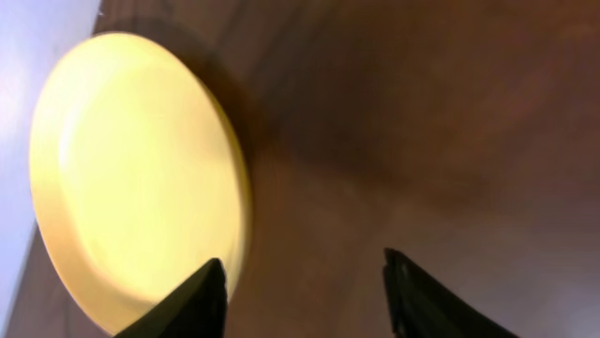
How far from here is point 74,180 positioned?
224mm

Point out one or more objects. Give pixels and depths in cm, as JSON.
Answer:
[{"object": "yellow plate", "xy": [141, 178], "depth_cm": 19.5}]

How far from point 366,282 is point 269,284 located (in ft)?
0.176

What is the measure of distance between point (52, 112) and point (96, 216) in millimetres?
79

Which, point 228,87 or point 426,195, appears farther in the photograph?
point 228,87

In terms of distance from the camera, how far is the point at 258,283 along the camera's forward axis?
0.550 ft

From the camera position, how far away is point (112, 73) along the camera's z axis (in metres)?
0.193

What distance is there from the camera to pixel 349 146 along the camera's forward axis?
0.453ft

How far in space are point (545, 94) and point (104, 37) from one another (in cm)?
22.1

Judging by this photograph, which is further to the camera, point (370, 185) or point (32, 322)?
point (32, 322)

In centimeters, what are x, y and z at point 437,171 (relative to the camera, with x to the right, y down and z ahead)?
(5.7, 0.1, 12.3)

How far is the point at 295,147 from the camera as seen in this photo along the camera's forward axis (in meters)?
0.149

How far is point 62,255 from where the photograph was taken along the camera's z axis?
0.221 m

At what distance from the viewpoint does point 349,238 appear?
143mm

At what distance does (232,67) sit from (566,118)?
14.4 cm

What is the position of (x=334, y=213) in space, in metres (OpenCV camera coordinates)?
(0.018, 0.022, 0.145)

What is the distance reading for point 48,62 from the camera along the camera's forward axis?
0.210 m

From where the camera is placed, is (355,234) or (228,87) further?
(228,87)
